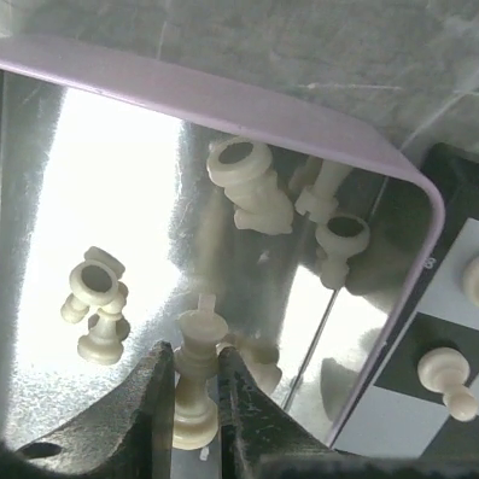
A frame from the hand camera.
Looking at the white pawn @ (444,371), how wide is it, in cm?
1.3 centimeters.
